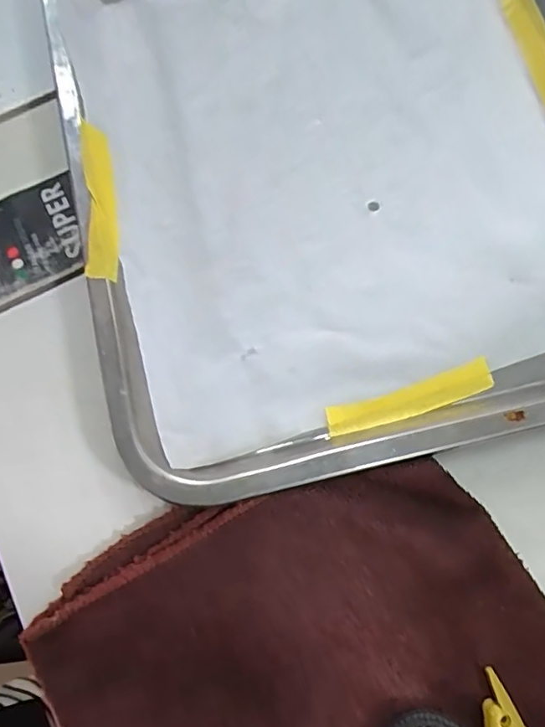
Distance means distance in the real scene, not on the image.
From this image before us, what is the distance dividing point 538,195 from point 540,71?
0.223 feet

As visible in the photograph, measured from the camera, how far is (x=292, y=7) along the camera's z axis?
1.158ft

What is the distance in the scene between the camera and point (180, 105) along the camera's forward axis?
32.7cm

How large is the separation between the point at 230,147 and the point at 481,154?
0.129 meters

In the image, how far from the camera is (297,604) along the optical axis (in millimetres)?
216

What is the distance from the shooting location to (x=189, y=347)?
271mm

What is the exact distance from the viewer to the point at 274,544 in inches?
8.82

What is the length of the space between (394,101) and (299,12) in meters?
0.079

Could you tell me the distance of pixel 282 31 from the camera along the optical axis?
0.341 meters

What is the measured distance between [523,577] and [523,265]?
0.147m

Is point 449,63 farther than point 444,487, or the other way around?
point 449,63

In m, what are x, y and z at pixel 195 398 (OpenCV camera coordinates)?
(-0.035, 0.018, 0.259)

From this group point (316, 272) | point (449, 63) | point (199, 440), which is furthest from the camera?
point (449, 63)

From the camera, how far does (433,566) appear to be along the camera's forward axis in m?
0.215

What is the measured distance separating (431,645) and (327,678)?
4.4 cm

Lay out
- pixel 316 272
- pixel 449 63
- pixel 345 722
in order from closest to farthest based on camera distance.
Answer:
1. pixel 345 722
2. pixel 316 272
3. pixel 449 63

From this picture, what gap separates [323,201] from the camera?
298 mm

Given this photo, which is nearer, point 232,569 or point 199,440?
point 232,569

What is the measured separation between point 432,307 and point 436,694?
0.171 m

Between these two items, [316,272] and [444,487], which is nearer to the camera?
[444,487]

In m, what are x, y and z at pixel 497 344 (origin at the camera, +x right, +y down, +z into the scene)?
(0.105, -0.007, 0.260)

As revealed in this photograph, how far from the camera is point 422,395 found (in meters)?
0.254

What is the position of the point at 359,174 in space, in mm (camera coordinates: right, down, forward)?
(45, -91, 304)
